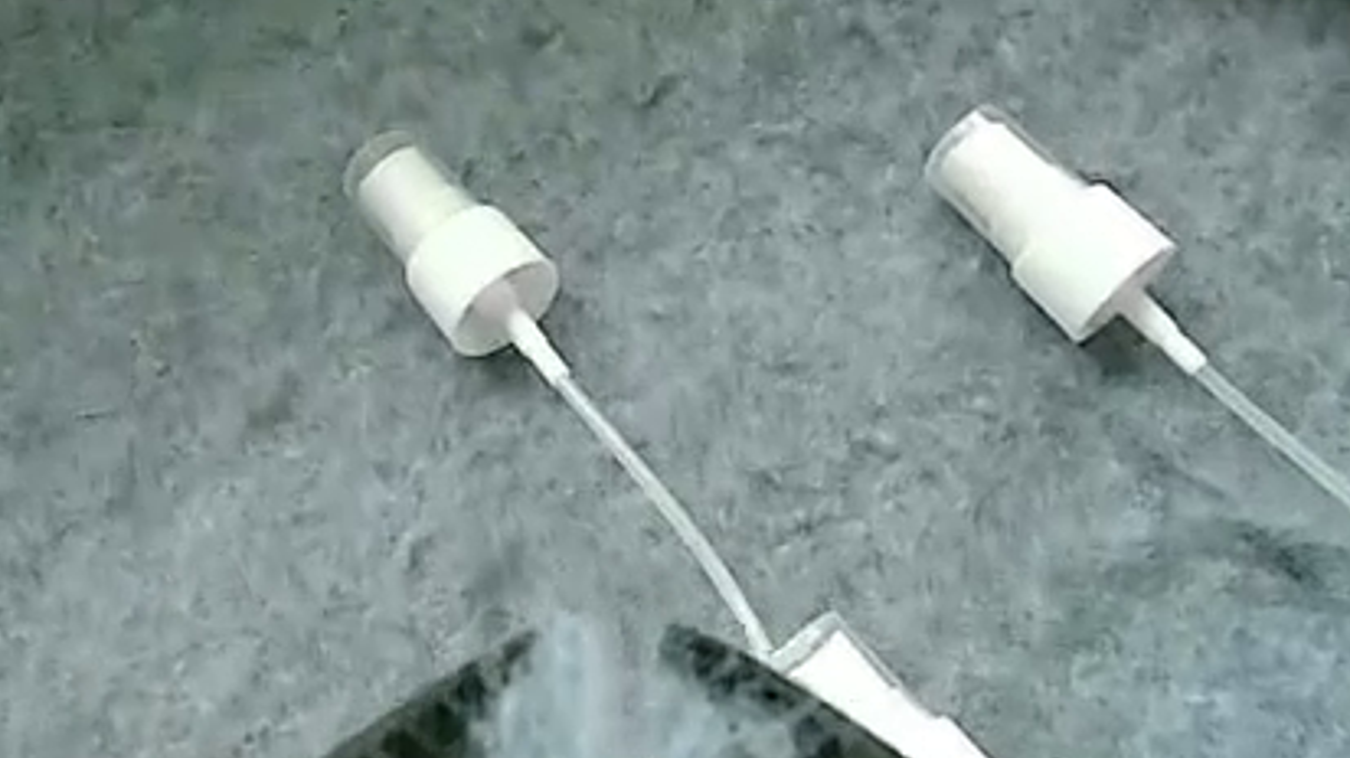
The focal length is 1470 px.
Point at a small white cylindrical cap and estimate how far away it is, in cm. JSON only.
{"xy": [1080, 246], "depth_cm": 24.6}
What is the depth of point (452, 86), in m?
0.293
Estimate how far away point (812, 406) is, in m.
0.264
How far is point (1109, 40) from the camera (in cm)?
27.9
